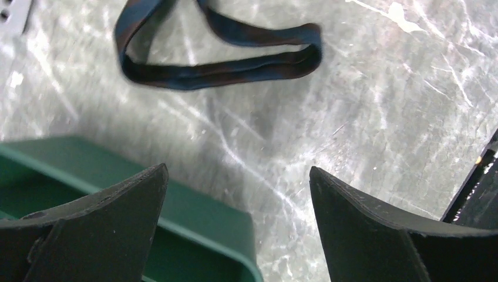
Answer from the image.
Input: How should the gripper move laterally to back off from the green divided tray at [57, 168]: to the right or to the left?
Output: right
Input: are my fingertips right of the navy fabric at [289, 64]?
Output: no
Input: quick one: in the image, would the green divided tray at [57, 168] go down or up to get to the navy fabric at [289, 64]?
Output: up
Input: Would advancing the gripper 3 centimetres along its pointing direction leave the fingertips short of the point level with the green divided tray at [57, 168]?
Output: no
